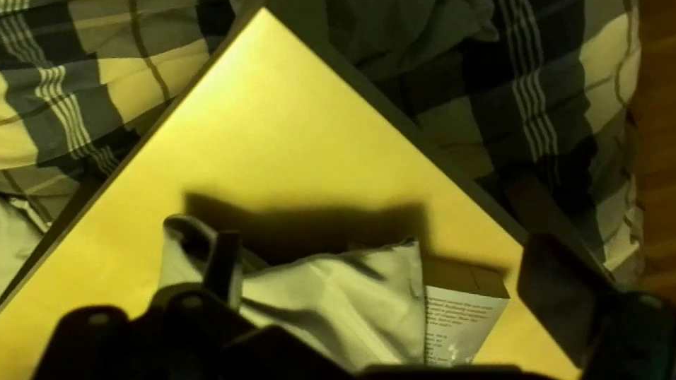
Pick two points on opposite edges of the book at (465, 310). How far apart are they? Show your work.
Actual size ≈ 4.8 cm
Opposite edges: (425, 311), (503, 310)
Apparent size = √((503 - 425)² + (311 - 310)²) = 78 px
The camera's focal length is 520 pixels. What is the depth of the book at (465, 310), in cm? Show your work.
Depth = focal length × actual size / apparent size = 520 × 4.8 / 78 = 32.0 cm
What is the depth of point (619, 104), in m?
0.764
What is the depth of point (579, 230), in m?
0.832
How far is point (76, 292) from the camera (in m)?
0.380
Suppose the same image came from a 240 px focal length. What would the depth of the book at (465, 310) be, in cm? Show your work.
Depth = focal length × actual size / apparent size = 240 × 4.8 / 78 = 14.8 cm
